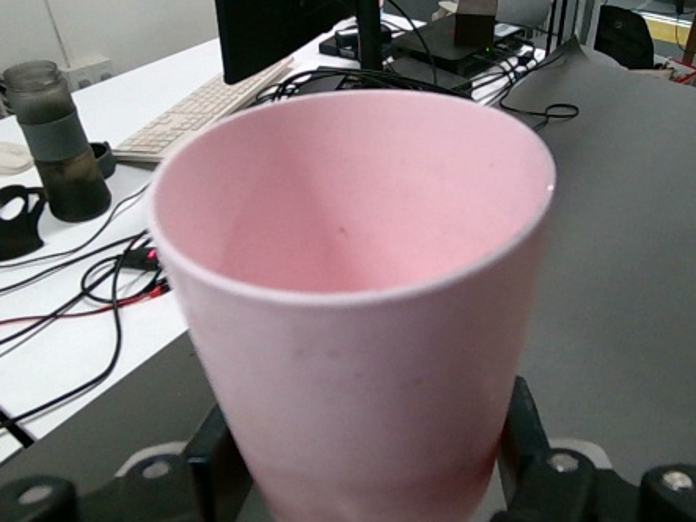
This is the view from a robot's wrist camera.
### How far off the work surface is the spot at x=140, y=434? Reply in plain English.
It's 0.0 cm up.

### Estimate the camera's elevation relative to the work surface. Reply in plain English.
The camera is at 51.5 cm.

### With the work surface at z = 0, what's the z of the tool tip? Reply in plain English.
I'd estimate 36.9 cm.

